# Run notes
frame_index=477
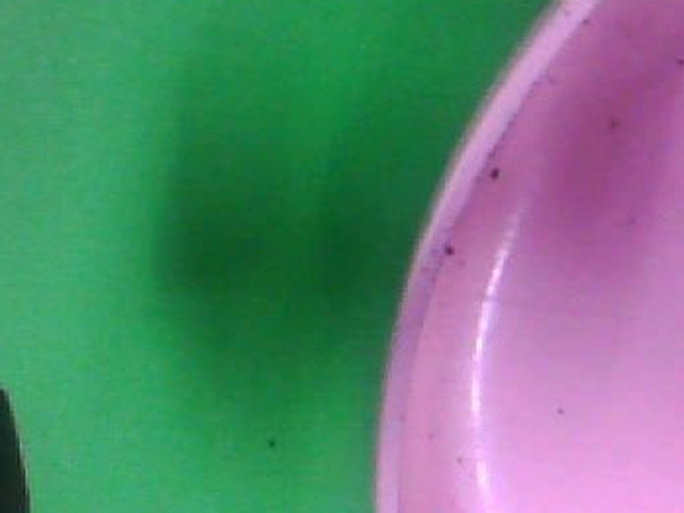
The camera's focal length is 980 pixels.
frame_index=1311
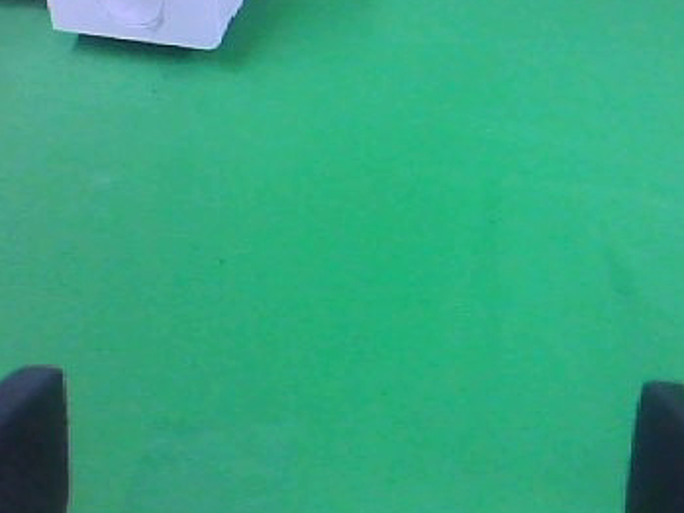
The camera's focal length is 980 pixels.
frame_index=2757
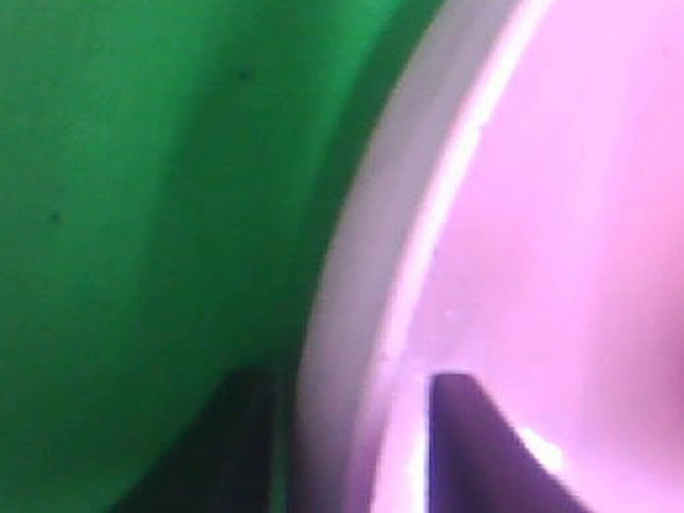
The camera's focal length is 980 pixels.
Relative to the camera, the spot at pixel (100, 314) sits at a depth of 10.4 centimeters.
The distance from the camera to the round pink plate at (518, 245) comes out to 12.5 centimeters.
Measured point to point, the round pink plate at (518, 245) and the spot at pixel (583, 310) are 1.6 centimeters apart.
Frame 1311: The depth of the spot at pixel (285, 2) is 57.6 centimeters.
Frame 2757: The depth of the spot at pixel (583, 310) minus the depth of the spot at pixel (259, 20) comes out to 2.9 centimeters.
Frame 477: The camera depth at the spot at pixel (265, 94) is 14.3 centimeters.
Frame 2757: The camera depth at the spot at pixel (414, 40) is 11.5 centimeters.
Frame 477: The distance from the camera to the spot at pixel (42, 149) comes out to 14.4 centimeters.
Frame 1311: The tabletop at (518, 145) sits 50.8 centimeters from the camera.
